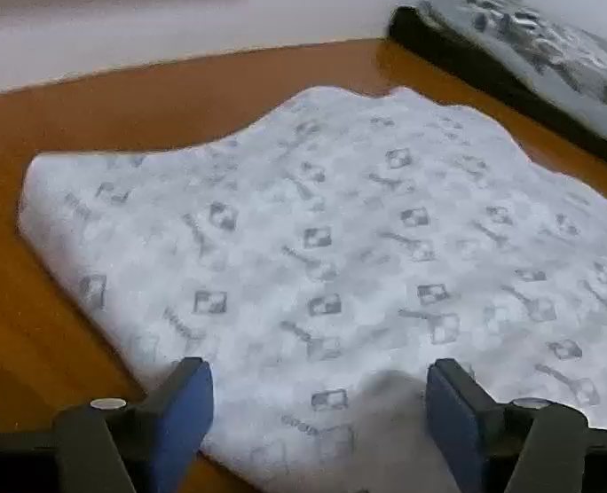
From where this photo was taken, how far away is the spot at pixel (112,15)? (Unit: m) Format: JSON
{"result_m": 0.316}
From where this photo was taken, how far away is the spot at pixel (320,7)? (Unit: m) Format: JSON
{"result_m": 0.470}
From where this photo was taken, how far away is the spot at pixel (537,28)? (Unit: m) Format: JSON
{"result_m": 0.602}
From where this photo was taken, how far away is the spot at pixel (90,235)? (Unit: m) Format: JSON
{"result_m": 0.186}
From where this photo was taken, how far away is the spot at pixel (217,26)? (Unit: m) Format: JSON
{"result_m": 0.390}
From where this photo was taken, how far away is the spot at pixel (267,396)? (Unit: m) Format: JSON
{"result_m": 0.154}
